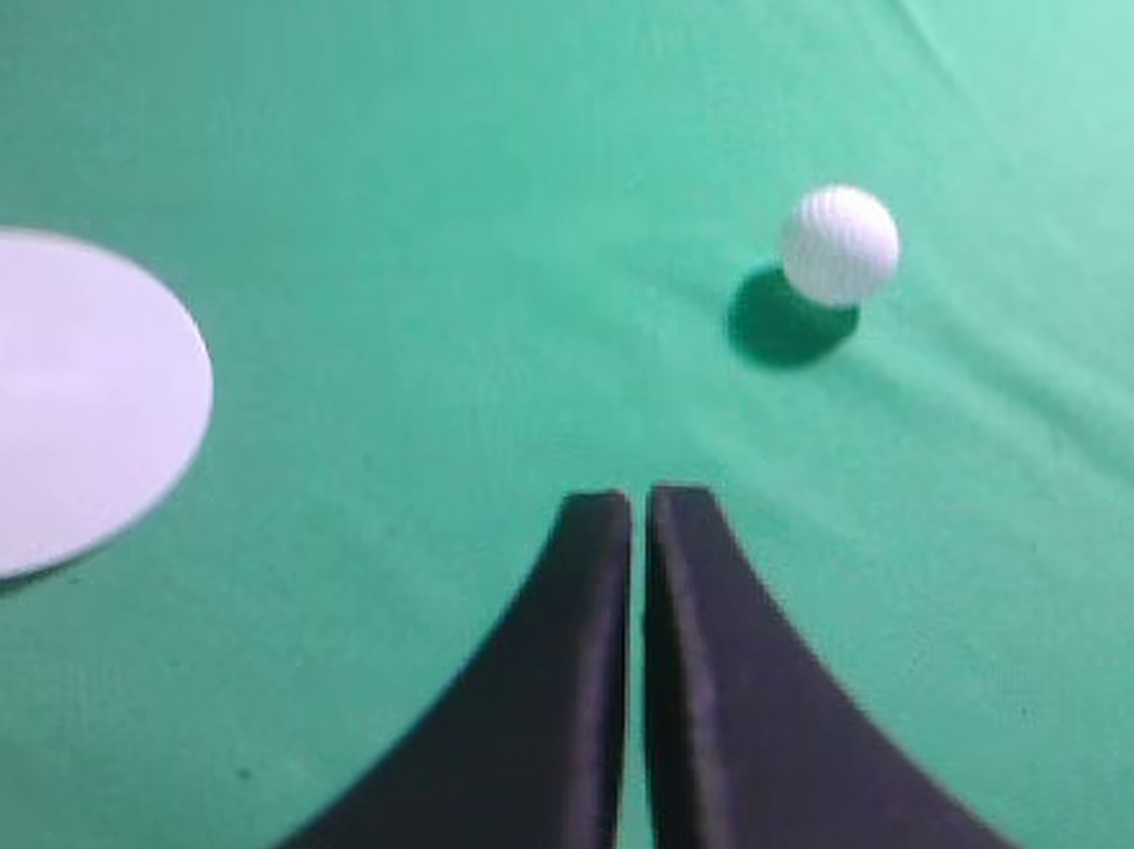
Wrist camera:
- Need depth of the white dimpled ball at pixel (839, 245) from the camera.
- 0.406 m
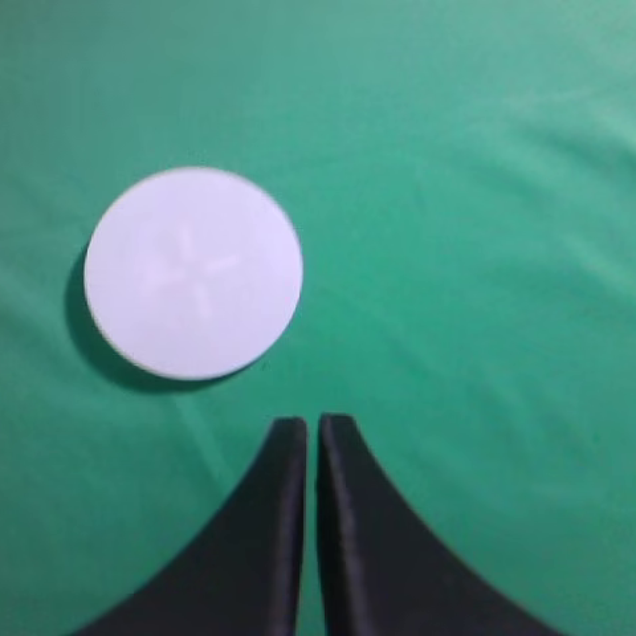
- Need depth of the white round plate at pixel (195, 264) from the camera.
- 0.359 m
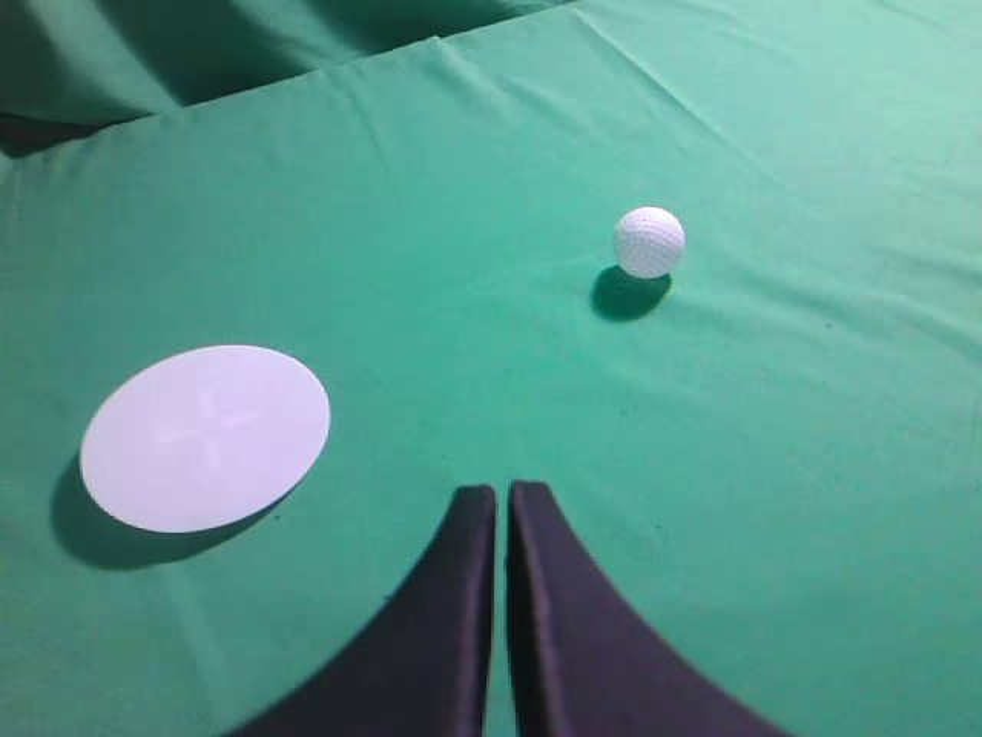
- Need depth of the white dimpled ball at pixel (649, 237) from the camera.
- 0.404 m
